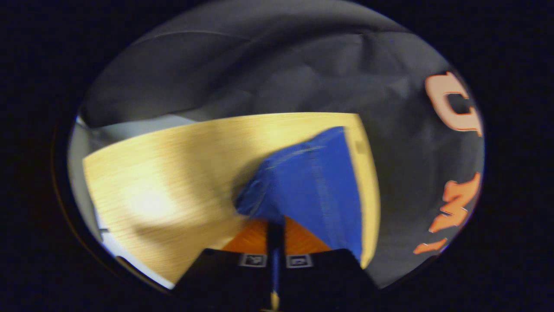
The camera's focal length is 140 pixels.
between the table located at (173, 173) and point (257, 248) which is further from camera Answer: the table located at (173, 173)
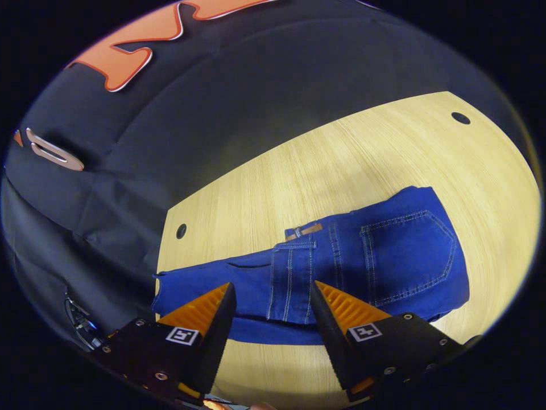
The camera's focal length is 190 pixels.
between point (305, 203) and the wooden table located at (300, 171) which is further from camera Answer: the wooden table located at (300, 171)
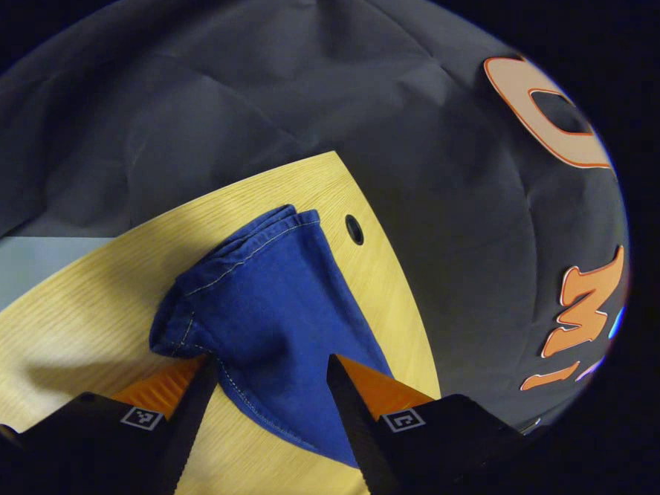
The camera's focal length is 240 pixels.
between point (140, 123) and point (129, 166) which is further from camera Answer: point (129, 166)
